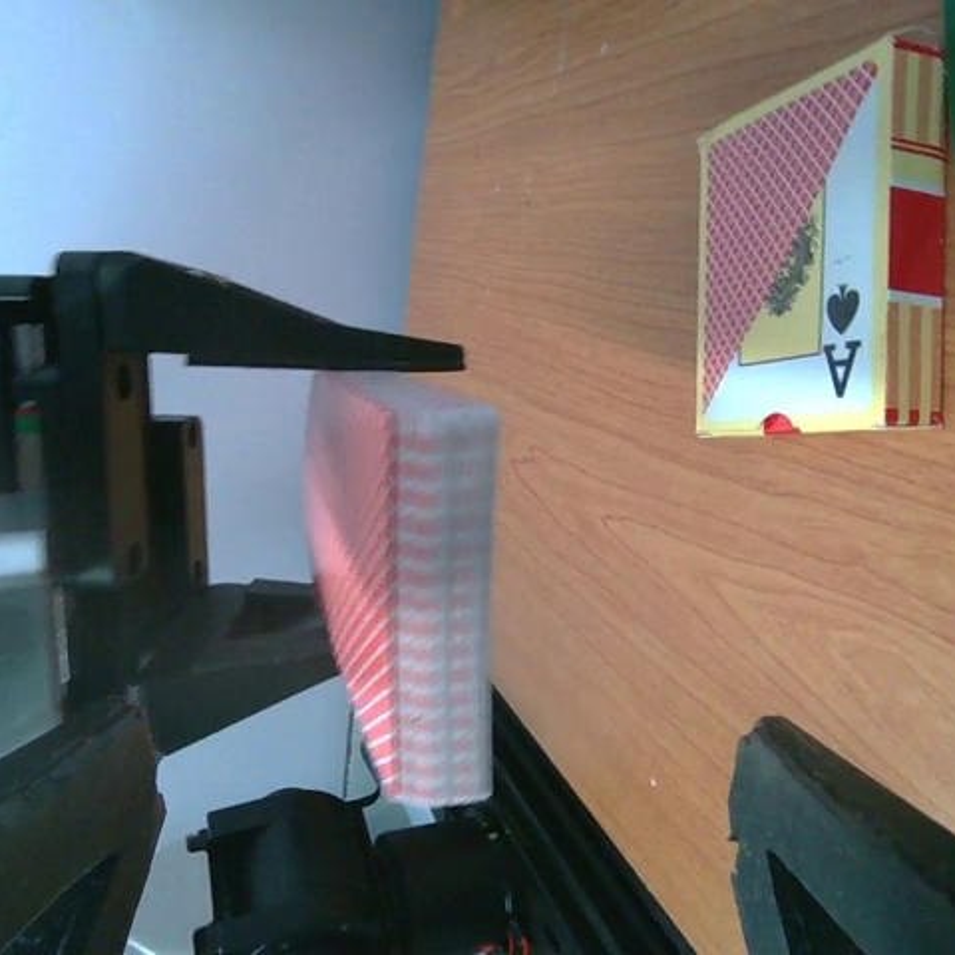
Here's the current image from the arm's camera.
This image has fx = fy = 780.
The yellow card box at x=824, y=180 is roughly 0.07 metres across.
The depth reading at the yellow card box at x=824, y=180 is 0.19 metres.
